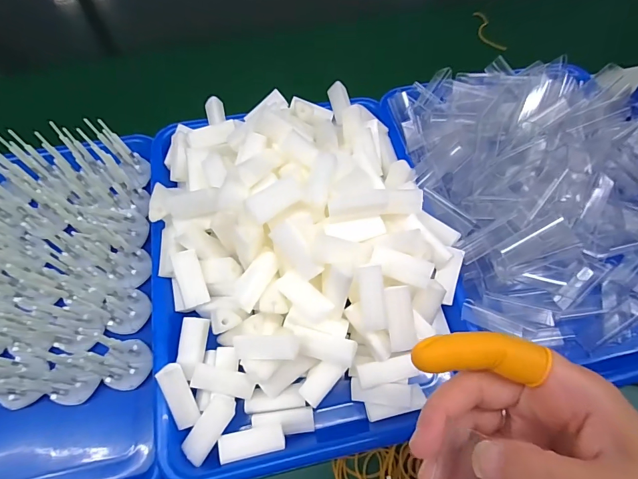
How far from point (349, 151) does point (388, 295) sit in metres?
0.153

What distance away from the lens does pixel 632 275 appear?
323 millimetres

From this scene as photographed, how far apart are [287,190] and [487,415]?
0.626 ft

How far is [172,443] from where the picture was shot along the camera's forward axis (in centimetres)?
25.9

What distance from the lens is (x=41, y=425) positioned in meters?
0.282

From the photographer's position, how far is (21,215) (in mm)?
359

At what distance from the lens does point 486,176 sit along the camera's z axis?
1.125 feet

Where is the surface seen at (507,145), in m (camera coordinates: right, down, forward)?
(0.172, -0.085, 0.342)

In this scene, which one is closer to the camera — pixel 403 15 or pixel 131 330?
pixel 131 330

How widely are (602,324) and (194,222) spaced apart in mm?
358

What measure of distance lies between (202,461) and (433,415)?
17.8 centimetres

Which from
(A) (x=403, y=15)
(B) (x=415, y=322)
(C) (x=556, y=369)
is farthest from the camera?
(A) (x=403, y=15)

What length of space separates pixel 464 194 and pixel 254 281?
20.6 cm

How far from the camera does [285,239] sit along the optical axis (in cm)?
27.1

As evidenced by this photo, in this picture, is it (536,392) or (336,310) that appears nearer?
(536,392)

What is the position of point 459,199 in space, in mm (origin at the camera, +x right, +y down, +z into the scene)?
(128, -36, 342)

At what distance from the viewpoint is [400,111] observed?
39.6cm

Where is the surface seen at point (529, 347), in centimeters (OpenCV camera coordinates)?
(9.7, 5.0, 16.9)

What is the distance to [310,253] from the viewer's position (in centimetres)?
27.3

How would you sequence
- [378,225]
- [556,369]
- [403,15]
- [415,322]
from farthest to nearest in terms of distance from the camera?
[403,15]
[378,225]
[415,322]
[556,369]

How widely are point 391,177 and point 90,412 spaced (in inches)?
12.23

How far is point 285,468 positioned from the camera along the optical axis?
0.266 m

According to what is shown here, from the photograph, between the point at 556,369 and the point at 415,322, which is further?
the point at 415,322
